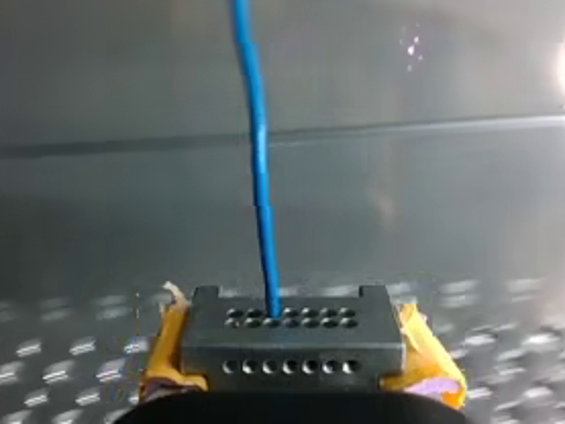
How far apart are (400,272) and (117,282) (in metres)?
0.098

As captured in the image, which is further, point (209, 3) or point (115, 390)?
point (115, 390)

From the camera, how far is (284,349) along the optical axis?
0.106m

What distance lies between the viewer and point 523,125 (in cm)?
19.1

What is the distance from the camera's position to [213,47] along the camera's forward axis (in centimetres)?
19.3

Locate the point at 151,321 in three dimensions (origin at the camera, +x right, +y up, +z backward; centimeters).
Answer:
(-4.7, -3.9, -21.7)

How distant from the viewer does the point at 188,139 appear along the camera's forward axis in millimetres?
201

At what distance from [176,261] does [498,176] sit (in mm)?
110

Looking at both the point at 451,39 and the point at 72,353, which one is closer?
the point at 451,39

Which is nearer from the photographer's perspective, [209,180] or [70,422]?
[209,180]

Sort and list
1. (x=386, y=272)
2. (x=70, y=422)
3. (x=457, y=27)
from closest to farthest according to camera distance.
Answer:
(x=457, y=27) → (x=386, y=272) → (x=70, y=422)

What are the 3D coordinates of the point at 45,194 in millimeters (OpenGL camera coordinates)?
(-80, 6, -209)

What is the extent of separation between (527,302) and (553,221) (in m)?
0.029

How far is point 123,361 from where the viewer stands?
0.728ft

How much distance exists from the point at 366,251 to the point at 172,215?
0.066 meters

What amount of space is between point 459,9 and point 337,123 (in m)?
0.048

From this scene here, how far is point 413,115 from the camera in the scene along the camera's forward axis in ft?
0.634

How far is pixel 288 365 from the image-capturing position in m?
0.107

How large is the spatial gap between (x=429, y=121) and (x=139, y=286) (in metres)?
0.112

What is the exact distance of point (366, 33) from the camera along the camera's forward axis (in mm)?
189

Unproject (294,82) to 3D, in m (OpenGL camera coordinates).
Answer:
(0.004, 0.040, -0.194)

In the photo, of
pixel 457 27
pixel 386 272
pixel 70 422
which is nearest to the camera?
pixel 457 27

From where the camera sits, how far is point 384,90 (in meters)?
0.192
